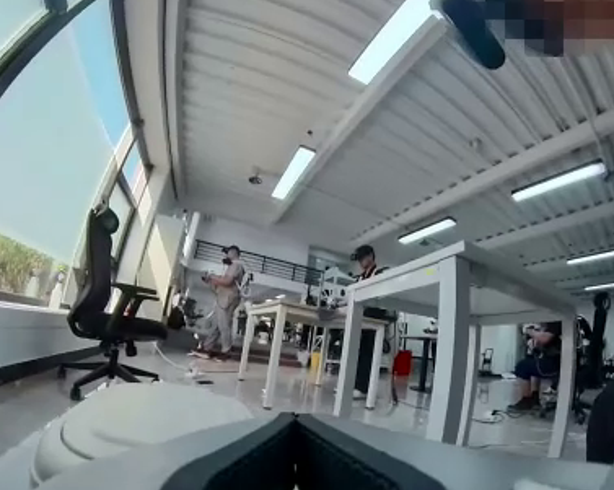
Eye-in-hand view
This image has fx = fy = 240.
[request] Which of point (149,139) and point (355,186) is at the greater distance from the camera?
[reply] point (355,186)
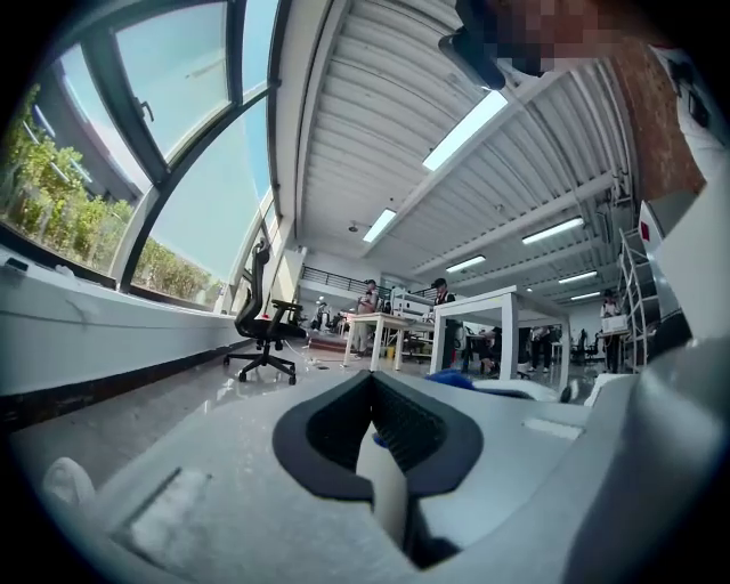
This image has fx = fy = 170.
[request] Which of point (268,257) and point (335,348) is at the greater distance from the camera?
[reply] point (335,348)
